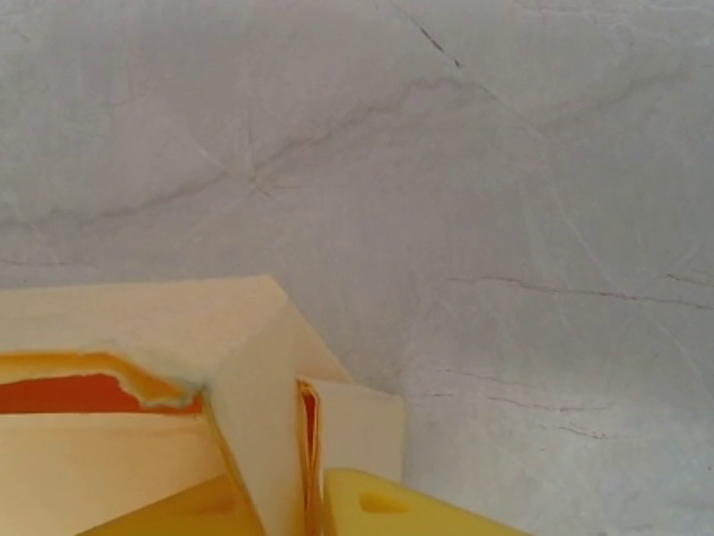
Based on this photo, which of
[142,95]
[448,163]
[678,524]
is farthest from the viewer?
[142,95]

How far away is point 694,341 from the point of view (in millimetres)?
181

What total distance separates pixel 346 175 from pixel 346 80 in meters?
0.031

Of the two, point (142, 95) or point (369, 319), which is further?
point (142, 95)

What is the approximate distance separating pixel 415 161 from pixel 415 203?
0.041 feet

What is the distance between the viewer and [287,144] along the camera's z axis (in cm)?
20.8

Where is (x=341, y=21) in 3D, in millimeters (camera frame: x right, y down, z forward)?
(-5, -78, 212)

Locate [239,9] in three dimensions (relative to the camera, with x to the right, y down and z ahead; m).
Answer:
(-0.039, -0.085, 0.219)

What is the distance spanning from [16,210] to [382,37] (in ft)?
0.442

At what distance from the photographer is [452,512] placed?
78 millimetres

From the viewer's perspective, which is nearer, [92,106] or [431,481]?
[431,481]

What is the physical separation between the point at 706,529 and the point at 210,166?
166mm

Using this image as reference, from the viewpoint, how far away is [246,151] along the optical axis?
0.210 meters

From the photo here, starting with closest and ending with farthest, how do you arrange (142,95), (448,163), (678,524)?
(678,524) < (448,163) < (142,95)

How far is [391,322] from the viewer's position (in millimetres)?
194

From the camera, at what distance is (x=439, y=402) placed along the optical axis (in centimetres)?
18.8

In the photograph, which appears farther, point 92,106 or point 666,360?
point 92,106

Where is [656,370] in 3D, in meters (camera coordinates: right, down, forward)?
(0.075, 0.026, 0.181)

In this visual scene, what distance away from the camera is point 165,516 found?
0.075 meters

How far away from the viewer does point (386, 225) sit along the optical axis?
7.82 inches

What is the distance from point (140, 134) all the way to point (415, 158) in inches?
3.57

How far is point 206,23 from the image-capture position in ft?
0.722

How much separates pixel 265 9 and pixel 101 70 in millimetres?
61
